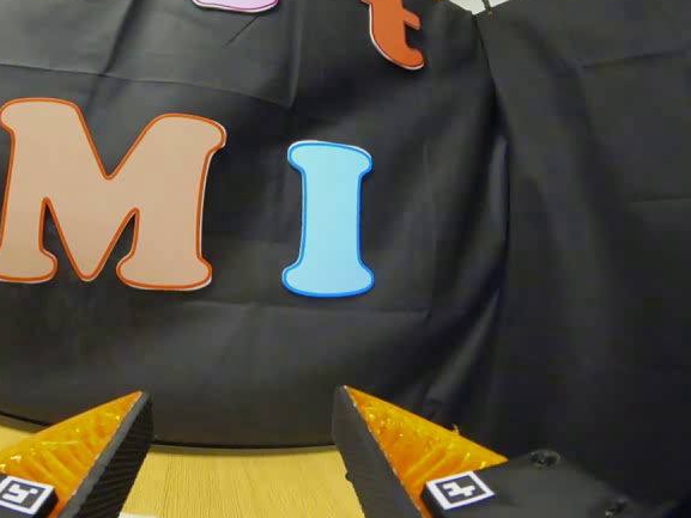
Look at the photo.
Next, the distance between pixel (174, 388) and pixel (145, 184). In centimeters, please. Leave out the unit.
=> 35.8
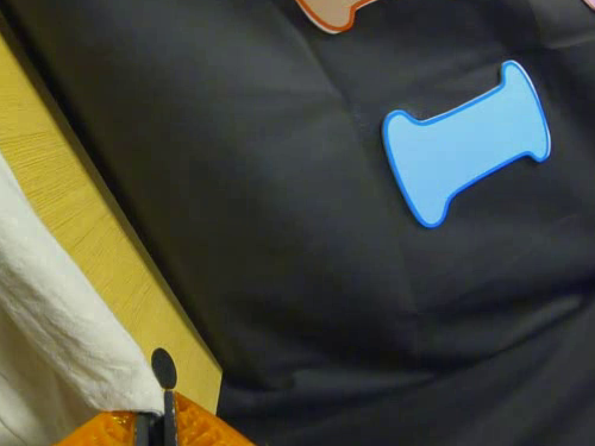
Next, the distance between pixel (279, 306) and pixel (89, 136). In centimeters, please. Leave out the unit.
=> 35.0
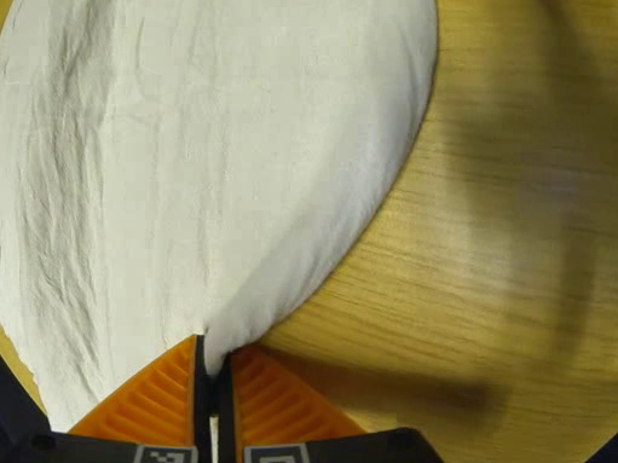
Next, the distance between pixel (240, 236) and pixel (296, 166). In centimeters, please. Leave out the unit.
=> 3.5
